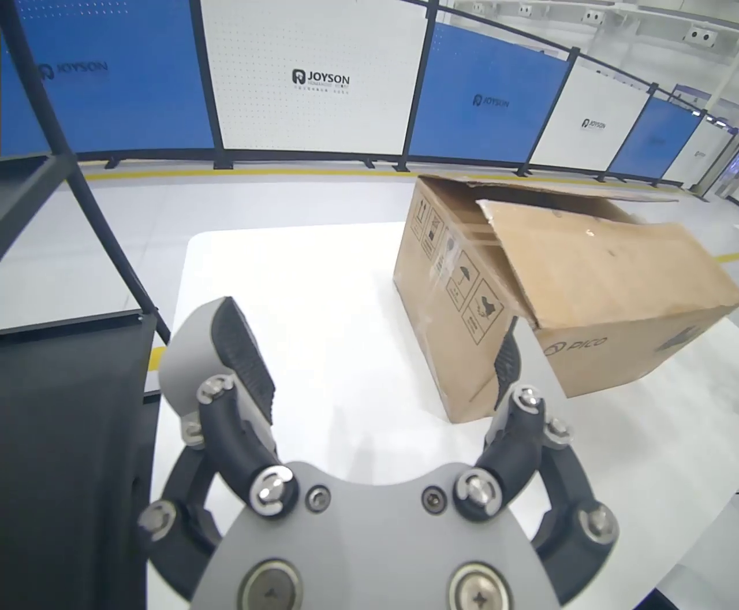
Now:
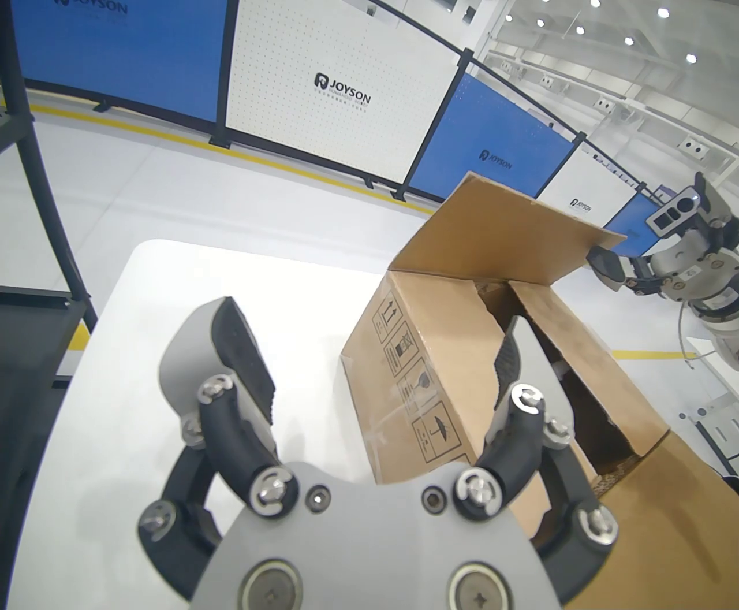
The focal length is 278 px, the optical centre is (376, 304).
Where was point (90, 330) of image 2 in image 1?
[166, 342]
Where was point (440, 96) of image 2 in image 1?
[418, 54]
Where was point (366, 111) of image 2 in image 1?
[348, 92]
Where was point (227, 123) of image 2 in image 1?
[225, 145]
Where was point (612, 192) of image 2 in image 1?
[625, 102]
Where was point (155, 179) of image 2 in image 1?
[177, 214]
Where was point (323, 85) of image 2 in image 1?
[302, 80]
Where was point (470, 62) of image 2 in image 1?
[439, 11]
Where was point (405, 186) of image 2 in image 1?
[405, 156]
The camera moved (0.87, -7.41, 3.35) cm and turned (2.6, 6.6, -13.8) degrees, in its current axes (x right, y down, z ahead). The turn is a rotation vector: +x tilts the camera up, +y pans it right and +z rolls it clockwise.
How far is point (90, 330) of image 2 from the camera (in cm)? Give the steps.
Match in image 1: (166, 342)
Lens distortion: too large to triangulate
Estimated depth: about 55.9 cm
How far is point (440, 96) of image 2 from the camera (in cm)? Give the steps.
Match in image 1: (418, 54)
Lens distortion: too large to triangulate
Estimated depth: about 199.0 cm
